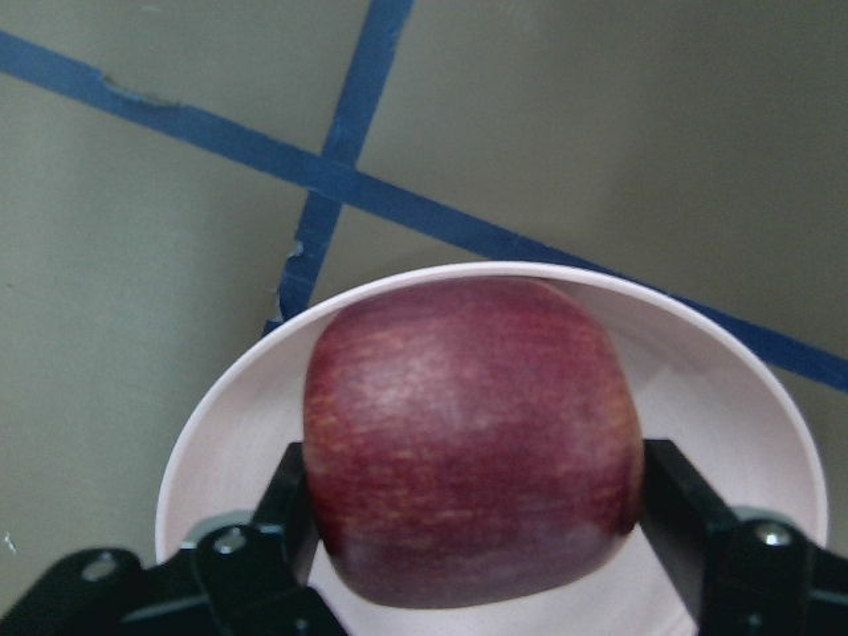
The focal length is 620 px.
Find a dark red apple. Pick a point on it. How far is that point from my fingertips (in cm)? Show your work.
Where the fingertips would meet: pixel (479, 465), depth: about 15.9 cm
Dark red apple: pixel (472, 436), depth: about 11.2 cm
Forward = object depth - fingertip depth = 11.2 - 15.9 = -4.7 cm
Right of the fingertips: about -0.5 cm
Down from the fingertips: about -1.7 cm
Straight-line distance = sqrt(forward^2 + right^2 + down^2) = sqrt((-4.7)^2 + (-0.5)^2 + (-1.7)^2) = 5.0 cm
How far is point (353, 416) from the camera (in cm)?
11.6
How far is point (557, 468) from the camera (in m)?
0.113
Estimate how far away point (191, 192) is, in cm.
16.9
